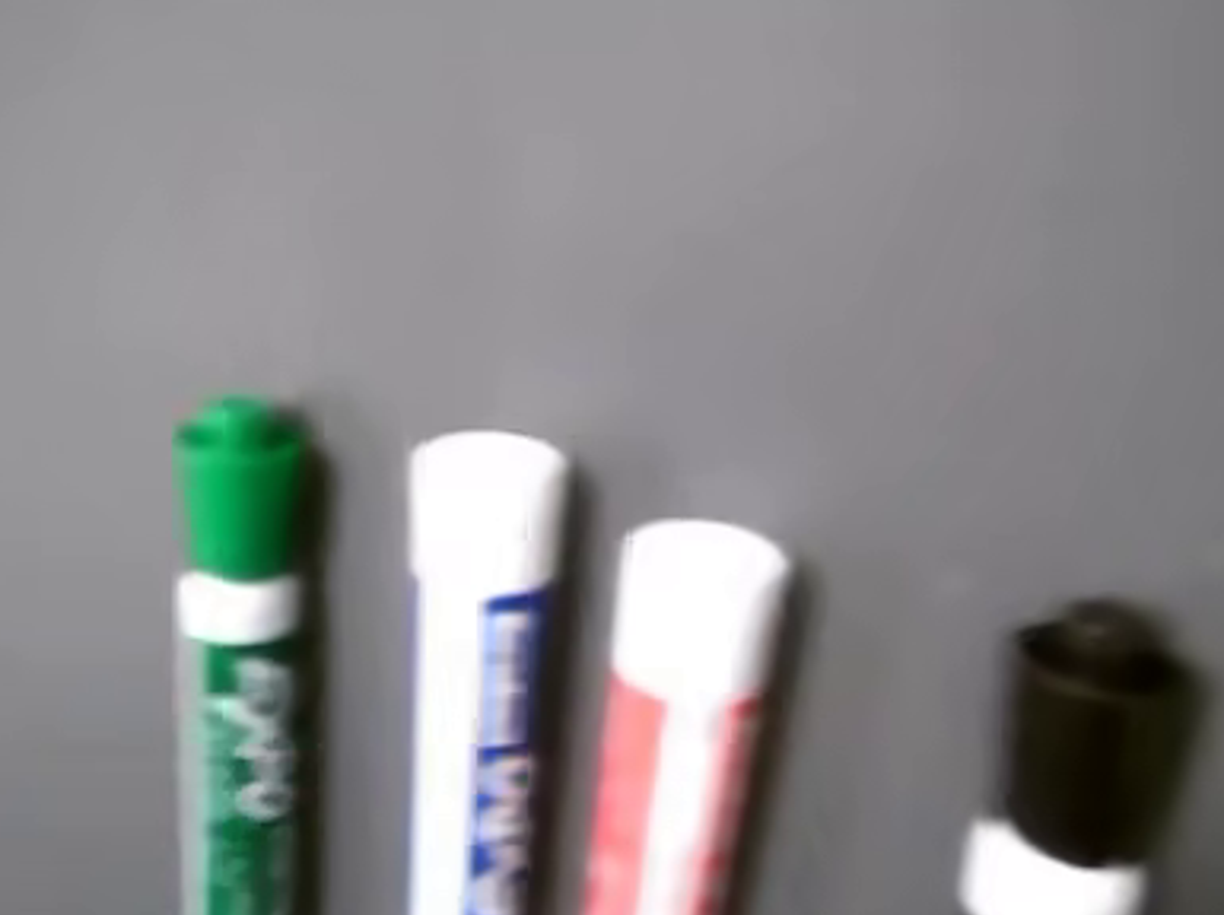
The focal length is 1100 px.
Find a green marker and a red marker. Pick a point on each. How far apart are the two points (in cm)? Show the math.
Green marker: pixel (236, 449), depth ~ 17.4 cm
Red marker: pixel (704, 582), depth ~ 13.4 cm
Difference in the image plane ~ 7.3 cm
Depth difference = 17.4 - 13.4 = 4.0 cm
Straight-line distance = sqrt(difference in the image plane**2 + depth difference**2) = sqrt(7.3**2 + 4.0**2) = 8.3 cm
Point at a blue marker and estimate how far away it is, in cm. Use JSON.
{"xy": [484, 487], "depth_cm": 14.8}
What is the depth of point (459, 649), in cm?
15.5
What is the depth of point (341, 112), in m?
0.160
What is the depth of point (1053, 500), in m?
0.127
